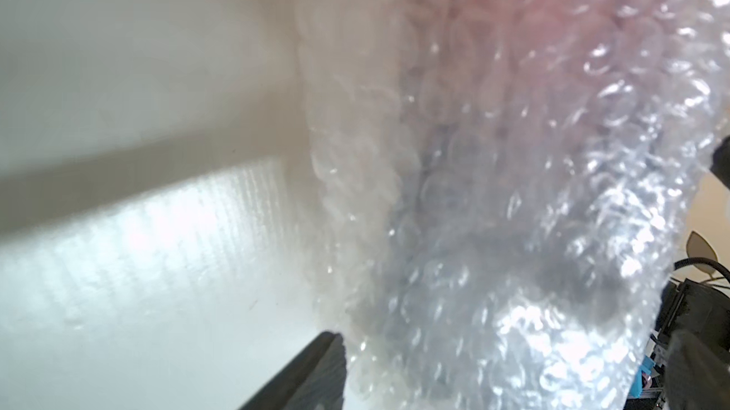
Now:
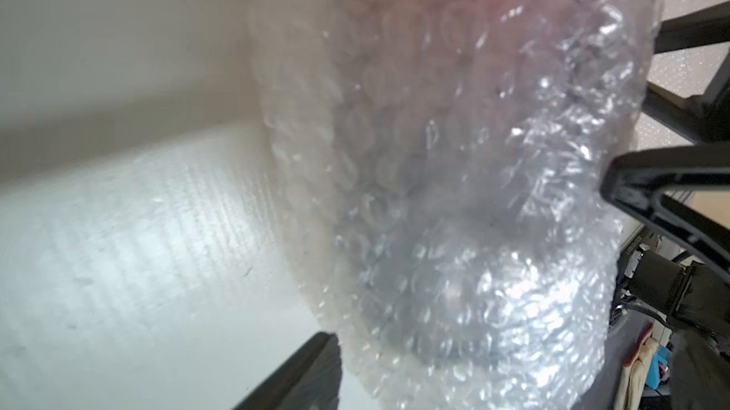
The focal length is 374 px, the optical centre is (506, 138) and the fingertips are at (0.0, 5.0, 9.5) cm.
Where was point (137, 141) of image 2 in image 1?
[149, 179]
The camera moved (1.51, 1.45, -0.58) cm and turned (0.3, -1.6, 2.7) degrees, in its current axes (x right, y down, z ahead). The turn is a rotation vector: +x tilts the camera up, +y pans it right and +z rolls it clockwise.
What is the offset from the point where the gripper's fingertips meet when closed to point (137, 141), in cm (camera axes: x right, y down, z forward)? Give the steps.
In image 1: (149, 179)
Lens distortion: small
Without the rotation = (149, 179) rotated by (-0.3, 1.6, -2.7) degrees = (170, 196)
Disparity in y = 196 - 141 = 55 px
Pixels from centre = 196 - 138 = 58 px
Depth = (focal length * move down - pixels from centre * move ahead) / disparity = (374 * 1.45 - 58 * (-0.58)) / 55 = (542.3 - (-33.64)) / 55 = 575.94 / 55 = 10.5 cm
Right of the camera = (x - centre x) * depth / focal length = (137 - 506) * 10.5 / 374 = -10.4 cm
Down from the camera = (y - centre y) * depth / focal length = (141 - 138) * 10.5 / 374 = 0.1 cm
From the fingertips = (right, down, depth) - fingertips = (-10.4, 0.1, 10.5) - (0.0, 5.0, 9.5) = (-10.4, -4.9, 1.0) cm
Between the fingers? no
